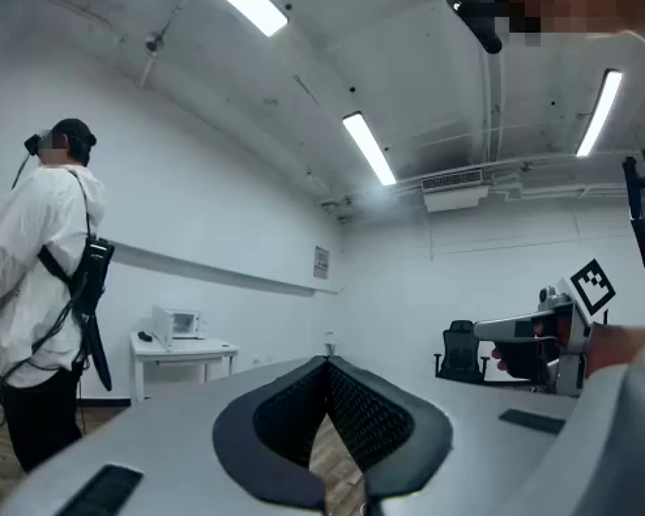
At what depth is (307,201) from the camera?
332.3cm

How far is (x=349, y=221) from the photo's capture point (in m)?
4.180

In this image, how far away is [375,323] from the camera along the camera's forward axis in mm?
3345

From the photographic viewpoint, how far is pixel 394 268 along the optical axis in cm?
339.0

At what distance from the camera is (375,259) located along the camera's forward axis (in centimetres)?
364.6

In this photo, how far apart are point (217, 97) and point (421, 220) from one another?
3471mm

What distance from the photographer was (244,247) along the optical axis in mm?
2273

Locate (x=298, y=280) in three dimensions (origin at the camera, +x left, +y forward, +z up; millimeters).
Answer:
(371, 2988, -341)

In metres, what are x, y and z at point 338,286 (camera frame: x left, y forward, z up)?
(-0.326, 3.884, -0.576)

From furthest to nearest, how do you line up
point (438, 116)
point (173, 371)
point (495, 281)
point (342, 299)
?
1. point (342, 299)
2. point (495, 281)
3. point (438, 116)
4. point (173, 371)

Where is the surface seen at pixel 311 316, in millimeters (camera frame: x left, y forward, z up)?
(195, 3347, -1029)

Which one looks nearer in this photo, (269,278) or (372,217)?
(269,278)

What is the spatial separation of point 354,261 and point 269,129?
2.736m

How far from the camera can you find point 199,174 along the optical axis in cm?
183.1

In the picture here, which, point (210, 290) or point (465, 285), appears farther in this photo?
point (465, 285)

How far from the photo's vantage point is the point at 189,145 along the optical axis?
1735 millimetres

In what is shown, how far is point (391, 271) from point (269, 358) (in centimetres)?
246.7

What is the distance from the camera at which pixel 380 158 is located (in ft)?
6.669

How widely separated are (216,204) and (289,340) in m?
2.169

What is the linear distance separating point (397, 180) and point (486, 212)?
1.744m

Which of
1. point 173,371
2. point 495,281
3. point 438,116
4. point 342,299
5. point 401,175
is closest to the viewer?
point 173,371

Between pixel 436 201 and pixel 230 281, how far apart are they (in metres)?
3.172
